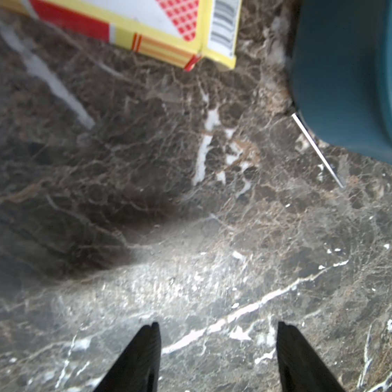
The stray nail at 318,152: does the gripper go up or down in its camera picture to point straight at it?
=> Move up in the image.
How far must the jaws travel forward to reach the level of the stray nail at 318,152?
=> Close to 0.094 metres.
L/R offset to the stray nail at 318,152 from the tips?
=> It's 0.066 metres right.
